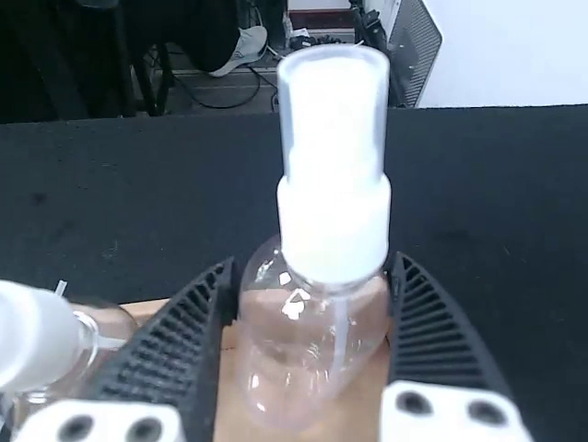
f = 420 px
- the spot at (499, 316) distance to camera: 22.5 centimetres
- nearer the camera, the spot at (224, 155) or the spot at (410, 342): The spot at (410, 342)
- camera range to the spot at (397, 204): 26.6 centimetres
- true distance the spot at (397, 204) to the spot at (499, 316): 8.5 centimetres
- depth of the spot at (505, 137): 30.3 centimetres
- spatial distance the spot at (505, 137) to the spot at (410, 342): 25.6 centimetres
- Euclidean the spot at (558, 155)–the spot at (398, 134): 11.1 centimetres
